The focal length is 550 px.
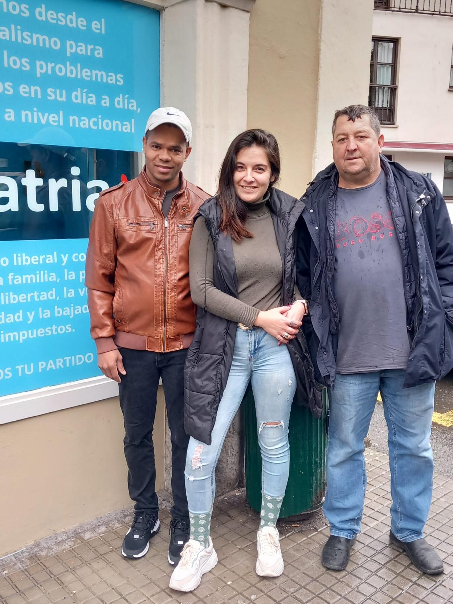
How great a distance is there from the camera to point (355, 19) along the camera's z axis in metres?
3.84

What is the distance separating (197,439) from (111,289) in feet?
2.68

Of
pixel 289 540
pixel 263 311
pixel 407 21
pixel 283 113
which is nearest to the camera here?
pixel 263 311

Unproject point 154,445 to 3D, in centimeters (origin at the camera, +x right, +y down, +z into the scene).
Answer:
(-44, 87, 334)

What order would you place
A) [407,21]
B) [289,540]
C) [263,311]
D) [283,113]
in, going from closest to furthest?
[263,311], [289,540], [283,113], [407,21]

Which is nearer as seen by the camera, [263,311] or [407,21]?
[263,311]

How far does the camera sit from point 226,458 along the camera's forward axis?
3.54m

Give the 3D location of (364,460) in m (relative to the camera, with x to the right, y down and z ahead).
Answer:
(0.73, 0.83, 2.90)

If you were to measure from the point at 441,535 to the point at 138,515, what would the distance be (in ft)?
5.50

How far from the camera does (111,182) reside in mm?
3102

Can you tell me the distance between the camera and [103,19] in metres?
2.93

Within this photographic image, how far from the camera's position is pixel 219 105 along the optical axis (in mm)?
3221

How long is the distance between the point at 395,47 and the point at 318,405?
21663mm

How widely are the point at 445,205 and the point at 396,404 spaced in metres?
0.98

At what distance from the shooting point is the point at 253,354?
8.45ft

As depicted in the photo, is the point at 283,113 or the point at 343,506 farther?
the point at 283,113

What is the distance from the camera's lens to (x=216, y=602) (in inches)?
99.3

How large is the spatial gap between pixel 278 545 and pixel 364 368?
1.00 metres

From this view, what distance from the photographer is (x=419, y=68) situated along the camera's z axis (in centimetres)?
2080

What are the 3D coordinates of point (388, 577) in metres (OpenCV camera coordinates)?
(0.80, 1.36, 2.72)

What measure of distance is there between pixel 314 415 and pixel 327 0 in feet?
9.03

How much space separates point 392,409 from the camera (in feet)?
9.06
